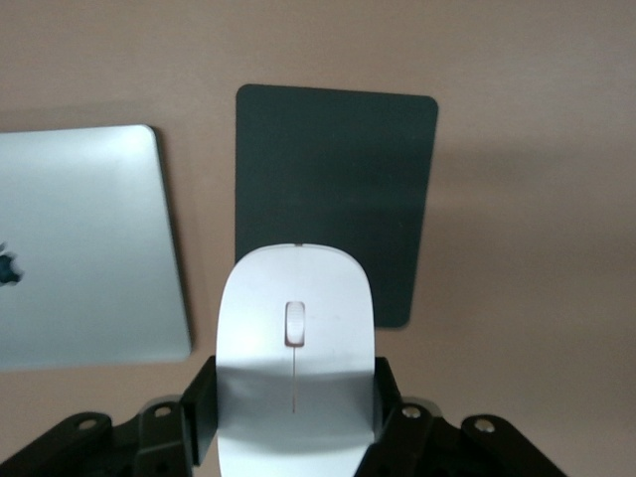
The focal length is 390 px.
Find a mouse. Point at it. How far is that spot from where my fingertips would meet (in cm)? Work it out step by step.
Where the fingertips would meet: pixel (296, 388), depth ≈ 16.4 cm
Mouse: pixel (296, 345), depth ≈ 13.3 cm
Ahead = object depth - fingertip depth = 13.3 - 16.4 = -3.1 cm
Right of the fingertips ≈ 0.2 cm
Down from the fingertips ≈ -2.7 cm
Total distance = sqrt(ahead^2 + right^2 + down^2) = sqrt((-3.1)^2 + 0.2^2 + (-2.7)^2) = 4.1 cm
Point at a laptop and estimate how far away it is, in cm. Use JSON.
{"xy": [91, 293], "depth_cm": 34.3}
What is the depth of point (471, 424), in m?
0.108
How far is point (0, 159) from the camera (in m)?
0.310
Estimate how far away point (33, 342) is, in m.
0.357
